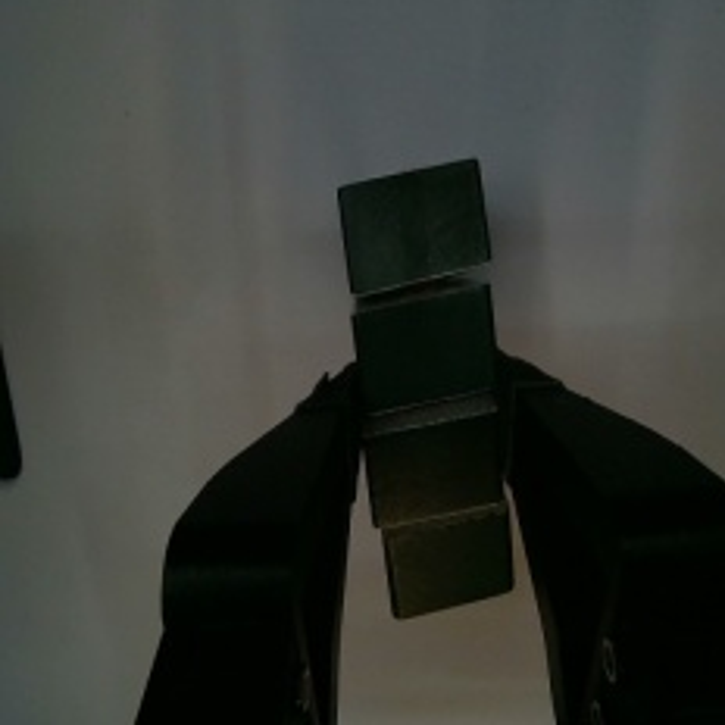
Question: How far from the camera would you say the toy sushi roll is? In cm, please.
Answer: 11.9 centimetres

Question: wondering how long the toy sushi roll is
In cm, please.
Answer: 3.5 centimetres

